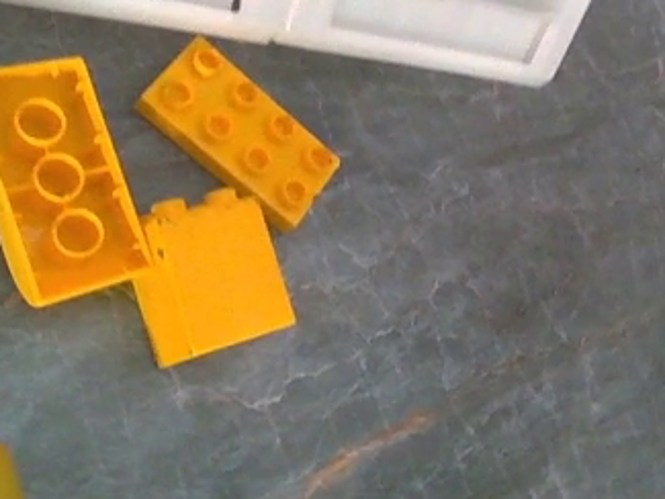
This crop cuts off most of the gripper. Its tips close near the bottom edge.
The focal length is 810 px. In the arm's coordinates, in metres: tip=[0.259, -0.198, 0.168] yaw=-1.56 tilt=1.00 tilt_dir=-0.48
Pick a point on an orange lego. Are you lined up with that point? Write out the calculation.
Orange lego: pixel (209, 109)
Going straight down, the gripper lands at: (67, 496)
Error right in the image ~ 0.024 m
Error up in the image ~ 0.117 m
Image right, in the arm's axes = (cos(yaw), sin(yaw)) = (cos(-1.56), sin(-1.56)) = (0.011, -1.000)
Image up, in the arm's axes = (-sin(yaw), cos(yaw)) = (1.000, 0.011)
Move = error right * image right + error up * image up = 0.024 * (0.011, -1.000) + 0.117 * (1.000, 0.011) = (0.117, -0.023) m
Goal = tip + move = (0.259, -0.198) + (0.117, -0.023) = (0.376, -0.221) m
Length of the move = sqrt(0.117**2 + (-0.023)**2) = 0.119 m
Lined up (within 0.02 m)? 0.119 >= 0.02, so no
